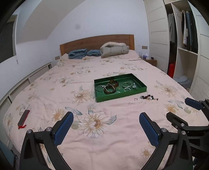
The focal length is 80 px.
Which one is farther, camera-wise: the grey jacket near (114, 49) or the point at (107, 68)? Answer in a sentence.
The more distant is the grey jacket near (114, 49).

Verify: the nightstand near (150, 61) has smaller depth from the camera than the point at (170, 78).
nope

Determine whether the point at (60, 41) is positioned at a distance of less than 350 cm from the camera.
yep

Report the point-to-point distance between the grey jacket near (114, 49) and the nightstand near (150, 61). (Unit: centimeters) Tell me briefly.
Best guess: 85.8 cm.

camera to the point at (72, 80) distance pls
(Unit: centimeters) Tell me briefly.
Estimated at 68.1 cm.

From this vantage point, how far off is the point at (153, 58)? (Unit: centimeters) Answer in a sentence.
I'd say 165.7 cm.

